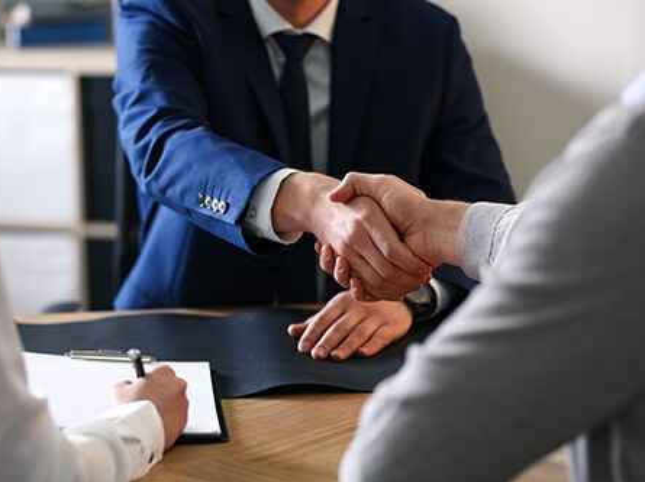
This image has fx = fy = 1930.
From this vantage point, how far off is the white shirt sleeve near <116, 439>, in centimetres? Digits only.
187.7
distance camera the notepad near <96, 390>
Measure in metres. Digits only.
2.095
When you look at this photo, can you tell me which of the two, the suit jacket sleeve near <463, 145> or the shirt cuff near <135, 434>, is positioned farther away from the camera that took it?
suit jacket sleeve
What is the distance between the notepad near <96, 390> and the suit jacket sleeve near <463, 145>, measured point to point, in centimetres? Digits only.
86.3
